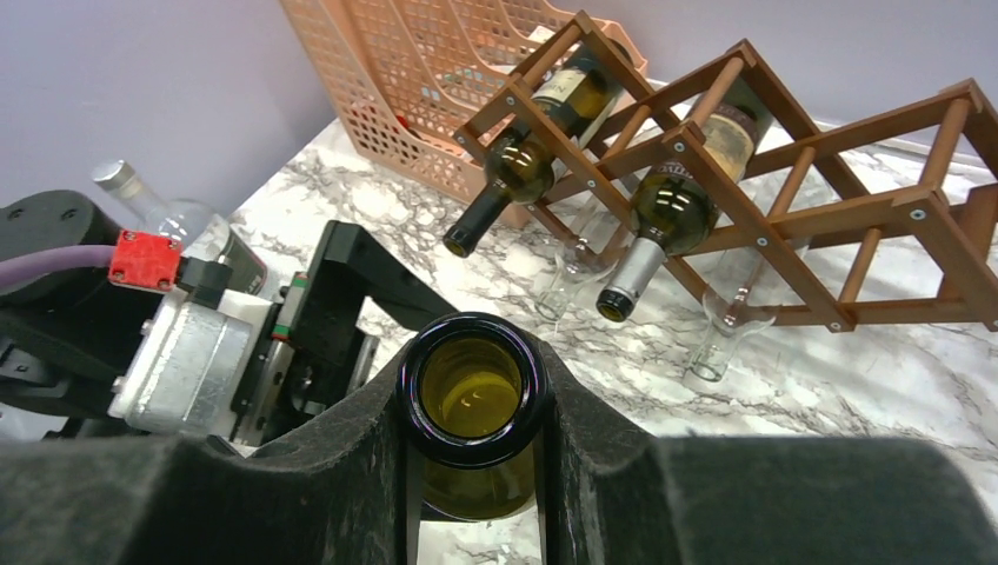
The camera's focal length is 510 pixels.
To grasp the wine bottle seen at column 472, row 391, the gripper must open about 3.1cm.
